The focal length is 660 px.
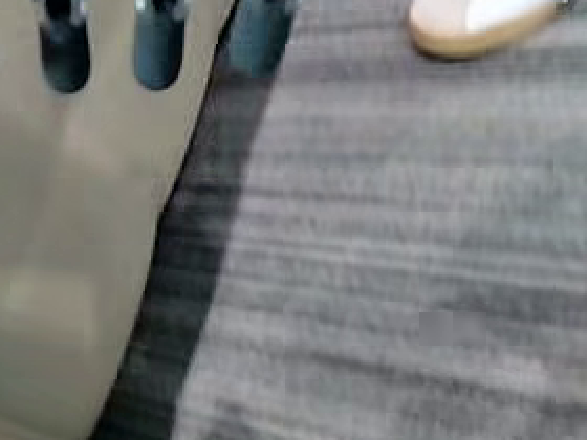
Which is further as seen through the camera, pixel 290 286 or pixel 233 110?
pixel 233 110

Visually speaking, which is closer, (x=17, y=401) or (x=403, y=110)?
(x=17, y=401)

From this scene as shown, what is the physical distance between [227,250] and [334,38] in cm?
22.5

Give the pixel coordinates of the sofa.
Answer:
[5,250]

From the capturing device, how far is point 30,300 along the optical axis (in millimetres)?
380

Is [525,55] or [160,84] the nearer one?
[160,84]

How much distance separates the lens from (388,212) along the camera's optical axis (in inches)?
20.72

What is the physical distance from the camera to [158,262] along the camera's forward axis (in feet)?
1.81

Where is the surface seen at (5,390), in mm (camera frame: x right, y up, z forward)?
(-166, -102, 367)

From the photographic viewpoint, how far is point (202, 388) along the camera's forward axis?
492mm

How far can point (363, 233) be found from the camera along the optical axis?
0.52 m

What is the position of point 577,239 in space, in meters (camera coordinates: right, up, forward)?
(0.175, -0.011, 0.489)

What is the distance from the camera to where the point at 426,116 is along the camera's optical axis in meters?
0.56

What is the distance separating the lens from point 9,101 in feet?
1.18

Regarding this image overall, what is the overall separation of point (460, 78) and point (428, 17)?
0.193ft

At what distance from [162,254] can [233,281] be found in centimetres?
7.1

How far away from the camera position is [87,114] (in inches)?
16.49

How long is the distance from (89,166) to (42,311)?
3.95 inches
